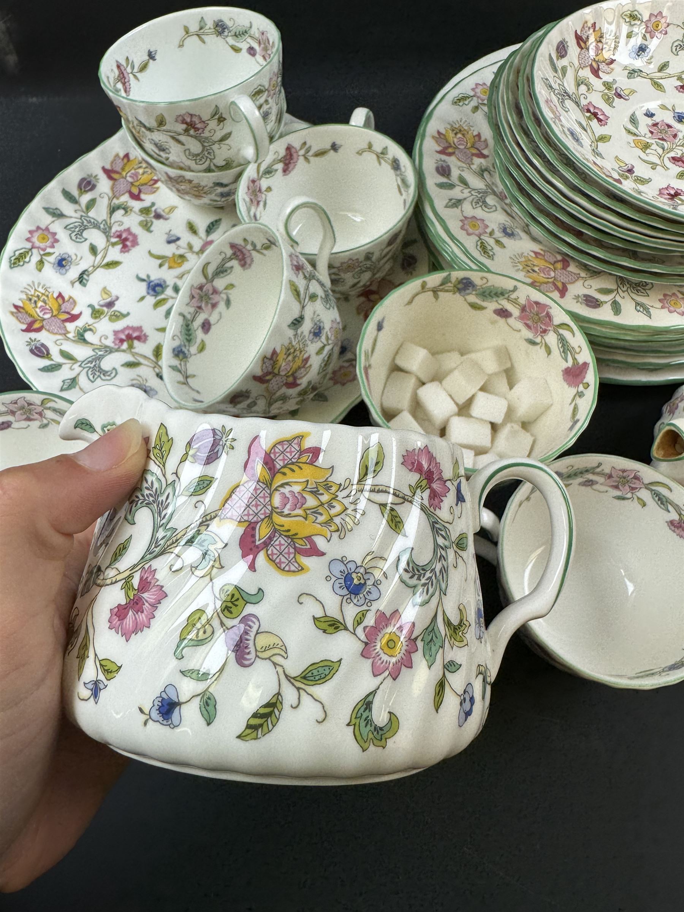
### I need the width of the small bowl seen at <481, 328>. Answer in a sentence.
The width across the small bowl seen at <481, 328> works out to 0.089 m.

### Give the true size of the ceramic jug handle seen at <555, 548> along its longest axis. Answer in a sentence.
The length of the ceramic jug handle seen at <555, 548> is about 0.059 m.

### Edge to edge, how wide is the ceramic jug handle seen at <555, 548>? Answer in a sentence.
The ceramic jug handle seen at <555, 548> measures 0.027 m across.

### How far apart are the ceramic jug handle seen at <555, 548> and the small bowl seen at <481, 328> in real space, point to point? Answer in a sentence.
Taking depth into account, the ceramic jug handle seen at <555, 548> and the small bowl seen at <481, 328> are 0.154 m apart.

